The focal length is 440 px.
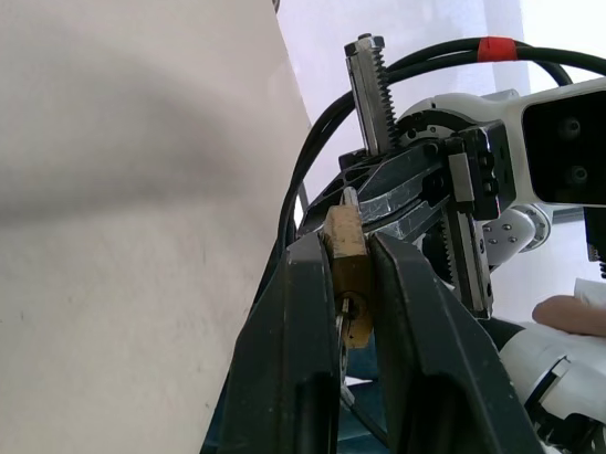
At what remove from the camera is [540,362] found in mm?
295

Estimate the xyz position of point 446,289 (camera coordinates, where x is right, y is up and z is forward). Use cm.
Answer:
(2.4, -1.1, 7.4)

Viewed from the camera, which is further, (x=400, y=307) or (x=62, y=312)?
(x=62, y=312)

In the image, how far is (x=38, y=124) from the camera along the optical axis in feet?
0.620

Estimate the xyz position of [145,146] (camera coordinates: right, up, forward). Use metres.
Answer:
(-0.093, 0.048, 0.257)

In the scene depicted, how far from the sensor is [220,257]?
31.8 cm

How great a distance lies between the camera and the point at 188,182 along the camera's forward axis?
0.295 m

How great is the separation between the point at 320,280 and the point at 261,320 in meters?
0.013

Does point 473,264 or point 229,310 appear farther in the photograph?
point 229,310

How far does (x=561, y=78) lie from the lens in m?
0.203

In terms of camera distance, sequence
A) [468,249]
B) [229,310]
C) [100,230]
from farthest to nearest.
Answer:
[229,310], [100,230], [468,249]

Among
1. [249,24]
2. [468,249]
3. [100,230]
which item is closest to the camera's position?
[468,249]

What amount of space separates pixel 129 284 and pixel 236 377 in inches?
7.24

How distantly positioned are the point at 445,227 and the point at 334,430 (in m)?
0.120

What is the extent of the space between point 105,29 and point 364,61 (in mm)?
161

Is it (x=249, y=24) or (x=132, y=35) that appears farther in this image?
(x=249, y=24)

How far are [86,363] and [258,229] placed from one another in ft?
0.687

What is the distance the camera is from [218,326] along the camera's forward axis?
0.980ft

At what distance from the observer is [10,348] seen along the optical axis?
0.532ft

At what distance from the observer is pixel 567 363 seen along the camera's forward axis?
0.949 feet

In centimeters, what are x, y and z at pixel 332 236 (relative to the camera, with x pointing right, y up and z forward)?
(0.6, -0.2, 9.6)

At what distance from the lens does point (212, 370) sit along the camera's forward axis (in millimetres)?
283

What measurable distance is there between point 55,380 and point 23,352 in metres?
0.019
